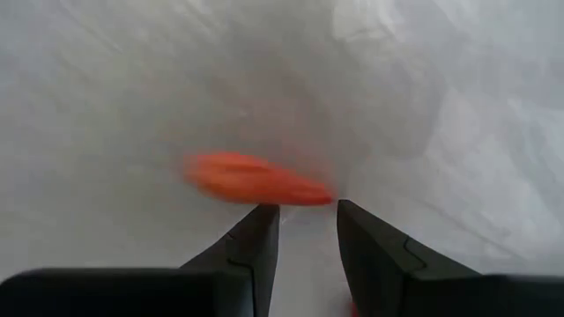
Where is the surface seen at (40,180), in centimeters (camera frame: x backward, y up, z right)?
(-10.4, -0.8, -8.9)

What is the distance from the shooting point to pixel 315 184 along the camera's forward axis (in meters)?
0.11

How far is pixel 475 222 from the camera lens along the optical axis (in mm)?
122

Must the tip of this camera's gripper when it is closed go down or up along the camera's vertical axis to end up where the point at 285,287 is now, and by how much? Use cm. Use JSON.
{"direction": "down", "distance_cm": 4.3}

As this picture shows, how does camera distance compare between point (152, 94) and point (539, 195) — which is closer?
point (152, 94)

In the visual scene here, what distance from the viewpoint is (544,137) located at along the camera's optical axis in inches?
4.09

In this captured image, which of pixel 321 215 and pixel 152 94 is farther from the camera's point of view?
pixel 321 215

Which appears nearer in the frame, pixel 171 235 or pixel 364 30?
pixel 364 30

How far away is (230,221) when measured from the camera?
0.12 meters

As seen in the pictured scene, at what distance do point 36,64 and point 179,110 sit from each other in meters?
0.04

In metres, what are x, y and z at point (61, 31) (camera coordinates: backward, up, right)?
(-0.082, 0.037, -0.064)

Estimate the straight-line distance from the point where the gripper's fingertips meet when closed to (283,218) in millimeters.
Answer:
14

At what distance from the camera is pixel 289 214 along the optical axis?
0.380ft

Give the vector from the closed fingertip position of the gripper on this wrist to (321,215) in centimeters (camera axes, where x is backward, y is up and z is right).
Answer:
(-0.7, -0.4, 0.5)

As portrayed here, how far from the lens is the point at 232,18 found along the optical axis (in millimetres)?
82

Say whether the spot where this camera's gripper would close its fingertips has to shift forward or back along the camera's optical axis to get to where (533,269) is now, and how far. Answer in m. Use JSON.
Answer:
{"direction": "forward", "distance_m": 0.029}

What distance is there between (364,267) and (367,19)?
0.233 feet

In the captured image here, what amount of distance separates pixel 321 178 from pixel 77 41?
0.292 feet

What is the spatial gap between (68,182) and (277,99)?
3.29 inches

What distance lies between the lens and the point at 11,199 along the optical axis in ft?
0.35

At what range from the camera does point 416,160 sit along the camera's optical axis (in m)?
0.11

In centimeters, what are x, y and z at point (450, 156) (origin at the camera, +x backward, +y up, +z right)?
(-10.6, 0.2, 6.3)

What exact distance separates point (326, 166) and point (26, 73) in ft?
0.33

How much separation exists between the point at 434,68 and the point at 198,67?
74mm

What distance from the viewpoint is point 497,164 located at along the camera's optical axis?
108 millimetres
